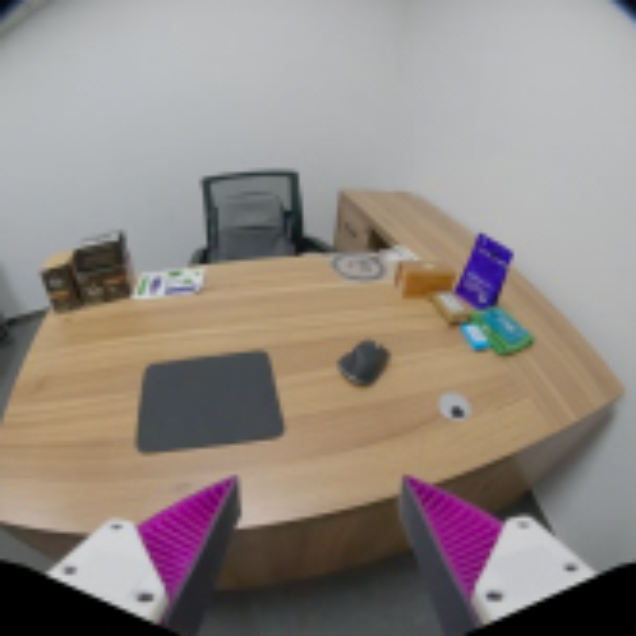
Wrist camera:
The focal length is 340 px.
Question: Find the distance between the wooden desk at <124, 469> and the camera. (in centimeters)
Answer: 42.8 centimeters

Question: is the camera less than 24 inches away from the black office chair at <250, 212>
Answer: no

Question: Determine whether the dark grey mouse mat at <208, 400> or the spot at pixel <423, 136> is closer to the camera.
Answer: the dark grey mouse mat at <208, 400>

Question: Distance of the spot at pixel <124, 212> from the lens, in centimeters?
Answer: 173.8 centimeters

